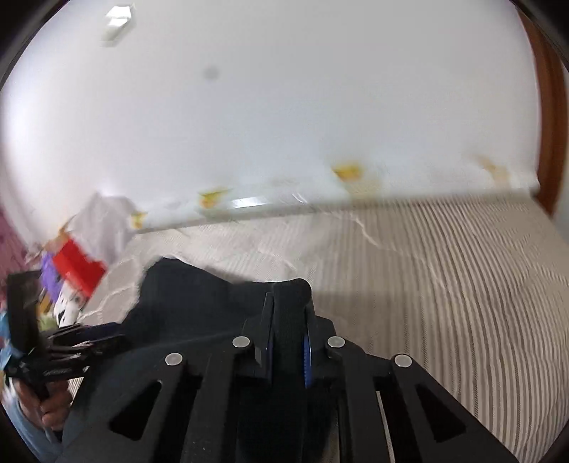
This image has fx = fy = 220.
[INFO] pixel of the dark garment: [199, 306]
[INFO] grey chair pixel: not in this picture
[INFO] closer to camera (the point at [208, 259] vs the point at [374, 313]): the point at [374, 313]
